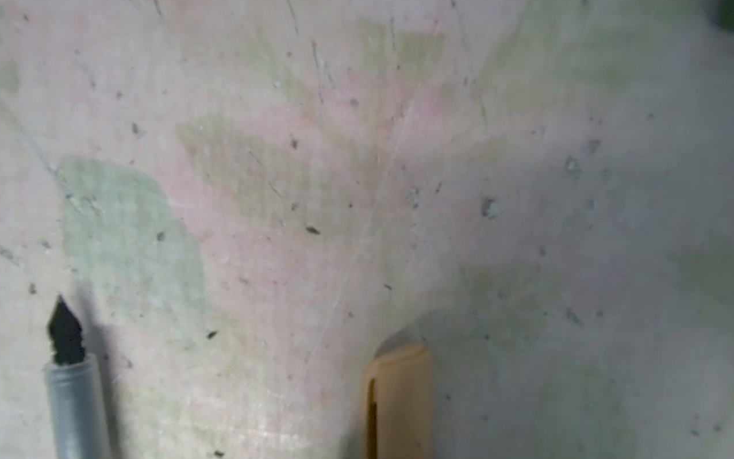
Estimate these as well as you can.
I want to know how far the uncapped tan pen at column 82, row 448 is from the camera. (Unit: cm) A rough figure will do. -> 9
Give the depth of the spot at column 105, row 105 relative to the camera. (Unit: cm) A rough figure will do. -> 10
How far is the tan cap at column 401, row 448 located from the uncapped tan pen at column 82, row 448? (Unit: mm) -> 80
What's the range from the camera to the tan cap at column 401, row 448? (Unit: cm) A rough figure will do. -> 8
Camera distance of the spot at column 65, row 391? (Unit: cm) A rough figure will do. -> 9
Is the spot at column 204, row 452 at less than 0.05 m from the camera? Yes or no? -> No
